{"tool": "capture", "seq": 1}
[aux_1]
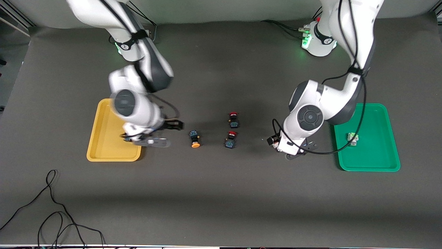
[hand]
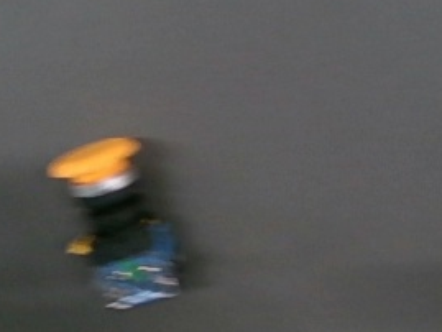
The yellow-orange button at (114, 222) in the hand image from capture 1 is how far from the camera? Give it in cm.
Roughly 30.3 cm from the viewpoint.
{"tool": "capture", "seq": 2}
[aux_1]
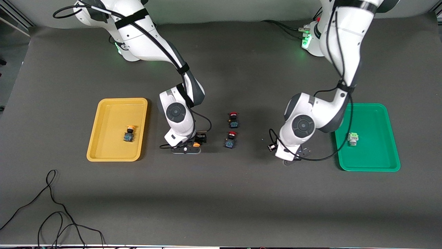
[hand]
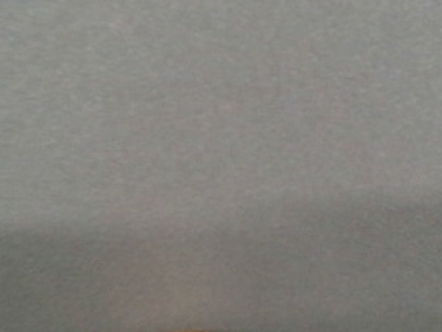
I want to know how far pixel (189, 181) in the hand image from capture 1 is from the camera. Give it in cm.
Looks like 32.1 cm.
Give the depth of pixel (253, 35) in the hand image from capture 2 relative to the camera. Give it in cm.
14.1 cm.
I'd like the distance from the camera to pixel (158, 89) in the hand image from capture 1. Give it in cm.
Maybe 31.1 cm.
